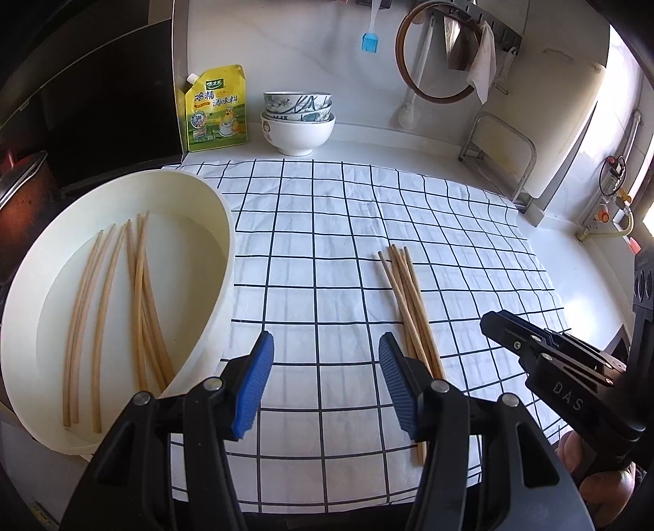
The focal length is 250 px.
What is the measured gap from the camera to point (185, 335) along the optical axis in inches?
6.70

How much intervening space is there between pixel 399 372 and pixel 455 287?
0.221m

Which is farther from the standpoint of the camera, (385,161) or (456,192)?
(385,161)

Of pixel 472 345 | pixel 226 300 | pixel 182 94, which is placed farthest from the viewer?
pixel 182 94

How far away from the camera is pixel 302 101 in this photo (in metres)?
0.318

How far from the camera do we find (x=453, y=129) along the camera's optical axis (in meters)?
0.496

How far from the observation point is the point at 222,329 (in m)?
0.150

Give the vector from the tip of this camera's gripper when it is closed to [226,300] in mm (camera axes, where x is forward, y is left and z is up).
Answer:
(9, 59, 19)

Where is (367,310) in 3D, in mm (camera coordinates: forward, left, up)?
(235, -39, -35)

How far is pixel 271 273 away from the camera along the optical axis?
0.818ft

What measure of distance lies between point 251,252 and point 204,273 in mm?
66

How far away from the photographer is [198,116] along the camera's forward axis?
14.59 inches

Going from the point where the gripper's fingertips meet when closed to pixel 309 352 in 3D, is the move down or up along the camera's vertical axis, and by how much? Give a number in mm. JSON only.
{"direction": "down", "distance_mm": 31}

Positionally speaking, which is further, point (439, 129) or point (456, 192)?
point (439, 129)

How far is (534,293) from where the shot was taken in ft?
0.925

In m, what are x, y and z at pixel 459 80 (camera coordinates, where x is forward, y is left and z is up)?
(0.380, -0.302, 0.441)

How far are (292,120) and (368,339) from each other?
0.343 meters

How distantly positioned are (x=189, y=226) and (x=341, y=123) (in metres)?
0.403

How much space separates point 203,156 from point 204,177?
10.9 cm

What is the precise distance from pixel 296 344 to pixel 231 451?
4.20 inches

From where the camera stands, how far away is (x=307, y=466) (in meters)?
0.141

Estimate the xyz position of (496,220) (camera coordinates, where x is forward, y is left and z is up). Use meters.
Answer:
(0.388, -0.321, 0.102)

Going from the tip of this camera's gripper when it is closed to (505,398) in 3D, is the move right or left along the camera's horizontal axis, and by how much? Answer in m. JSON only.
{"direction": "right", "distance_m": 0.062}

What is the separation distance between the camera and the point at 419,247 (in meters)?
0.303

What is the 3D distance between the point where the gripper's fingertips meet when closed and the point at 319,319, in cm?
9.4

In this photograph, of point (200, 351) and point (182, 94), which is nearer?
point (200, 351)

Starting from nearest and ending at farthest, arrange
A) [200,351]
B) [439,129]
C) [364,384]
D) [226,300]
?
[200,351] → [226,300] → [364,384] → [439,129]
